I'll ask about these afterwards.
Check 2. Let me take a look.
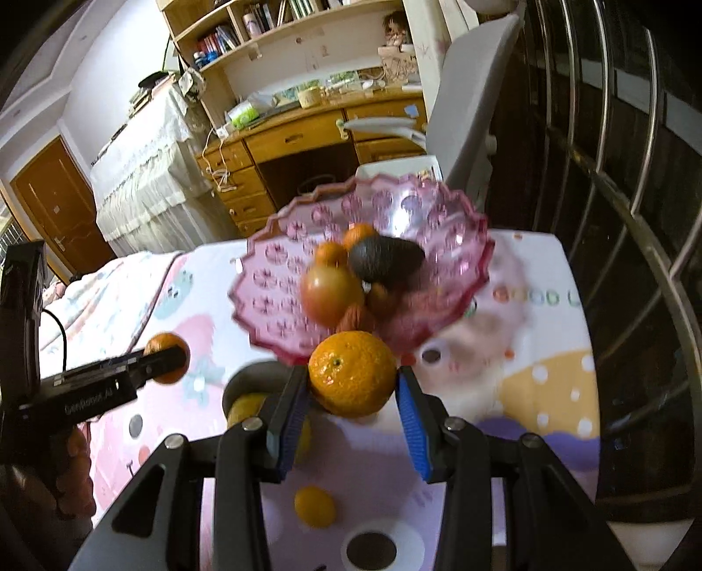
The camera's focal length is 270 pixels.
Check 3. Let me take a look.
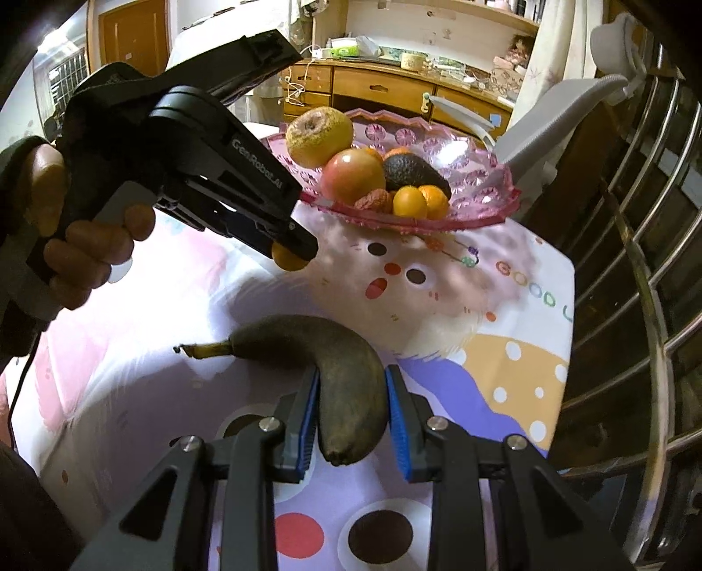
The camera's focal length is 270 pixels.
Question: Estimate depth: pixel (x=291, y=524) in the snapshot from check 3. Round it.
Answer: 12 centimeters.

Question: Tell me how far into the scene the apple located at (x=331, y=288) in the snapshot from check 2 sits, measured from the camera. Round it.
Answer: 23 centimeters.

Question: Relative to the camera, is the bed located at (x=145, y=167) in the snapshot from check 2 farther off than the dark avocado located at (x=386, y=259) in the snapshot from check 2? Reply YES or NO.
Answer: YES.

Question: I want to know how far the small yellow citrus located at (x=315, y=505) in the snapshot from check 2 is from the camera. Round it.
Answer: 16 centimeters.

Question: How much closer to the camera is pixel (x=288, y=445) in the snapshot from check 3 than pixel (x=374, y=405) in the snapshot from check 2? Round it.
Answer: 4 centimeters.

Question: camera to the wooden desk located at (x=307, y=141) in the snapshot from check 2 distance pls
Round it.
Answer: 97 centimeters.

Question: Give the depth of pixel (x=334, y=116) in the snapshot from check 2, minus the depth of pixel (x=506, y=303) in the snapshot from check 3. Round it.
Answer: 64 centimeters.

